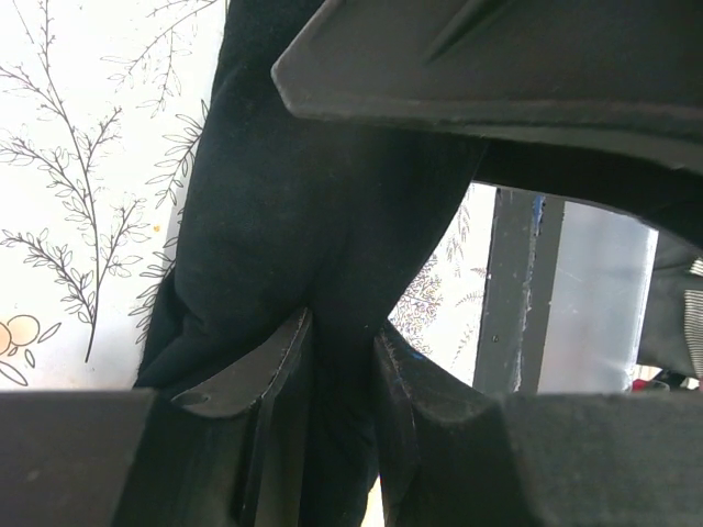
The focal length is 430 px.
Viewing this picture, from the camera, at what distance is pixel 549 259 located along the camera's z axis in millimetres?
379

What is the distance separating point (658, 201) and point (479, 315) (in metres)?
0.177

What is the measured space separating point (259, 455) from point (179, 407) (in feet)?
0.091

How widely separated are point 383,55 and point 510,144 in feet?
0.297

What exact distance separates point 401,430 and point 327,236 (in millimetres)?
80

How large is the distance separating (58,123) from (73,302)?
0.167ft

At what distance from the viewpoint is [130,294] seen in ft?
0.450

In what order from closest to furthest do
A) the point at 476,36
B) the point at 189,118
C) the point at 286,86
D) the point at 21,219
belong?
the point at 476,36, the point at 286,86, the point at 21,219, the point at 189,118

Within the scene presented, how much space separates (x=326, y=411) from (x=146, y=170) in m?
0.097

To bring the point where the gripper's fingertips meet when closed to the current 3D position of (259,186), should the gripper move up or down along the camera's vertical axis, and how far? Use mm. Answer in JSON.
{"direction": "up", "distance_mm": 44}

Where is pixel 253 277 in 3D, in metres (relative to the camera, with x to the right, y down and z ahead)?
(-0.029, 0.003, 0.138)

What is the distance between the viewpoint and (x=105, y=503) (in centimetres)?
3.0

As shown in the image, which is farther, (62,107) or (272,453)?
(62,107)

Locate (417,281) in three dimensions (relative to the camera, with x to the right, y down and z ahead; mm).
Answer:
(43, 8, 245)

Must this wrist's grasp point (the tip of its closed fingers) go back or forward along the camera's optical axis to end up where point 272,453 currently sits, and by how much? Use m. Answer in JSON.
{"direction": "back", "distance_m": 0.074}

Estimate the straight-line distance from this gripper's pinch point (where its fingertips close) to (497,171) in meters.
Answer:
0.078

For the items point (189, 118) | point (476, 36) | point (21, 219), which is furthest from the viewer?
point (189, 118)

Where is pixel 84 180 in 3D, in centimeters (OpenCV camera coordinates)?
(-7.5, -2.5, 12.4)

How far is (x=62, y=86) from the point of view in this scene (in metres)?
0.117

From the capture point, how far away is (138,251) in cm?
13.7

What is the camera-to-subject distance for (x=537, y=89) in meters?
0.064

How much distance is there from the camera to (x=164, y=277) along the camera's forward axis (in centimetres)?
14.4

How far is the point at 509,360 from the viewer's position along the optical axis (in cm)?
34.9

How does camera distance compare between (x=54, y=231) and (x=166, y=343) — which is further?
(x=166, y=343)

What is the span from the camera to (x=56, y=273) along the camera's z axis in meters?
0.122

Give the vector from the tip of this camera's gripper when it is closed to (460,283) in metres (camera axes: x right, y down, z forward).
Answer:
(0.078, -0.007, 0.129)

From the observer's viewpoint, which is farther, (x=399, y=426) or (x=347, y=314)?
(x=347, y=314)
